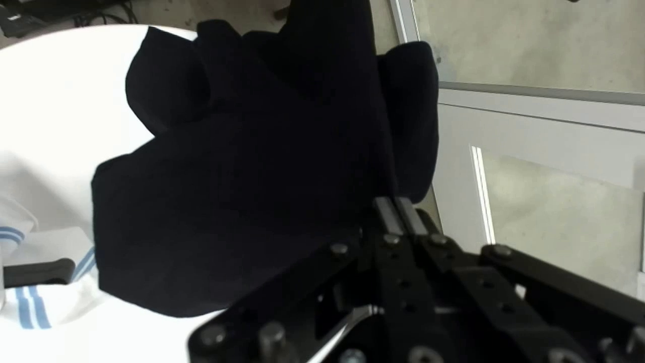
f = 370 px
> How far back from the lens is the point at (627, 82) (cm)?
191.9 cm.
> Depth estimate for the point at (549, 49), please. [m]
1.675 m or so.
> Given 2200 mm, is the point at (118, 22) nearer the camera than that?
Yes
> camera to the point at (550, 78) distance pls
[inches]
Depth: 67.8 in.
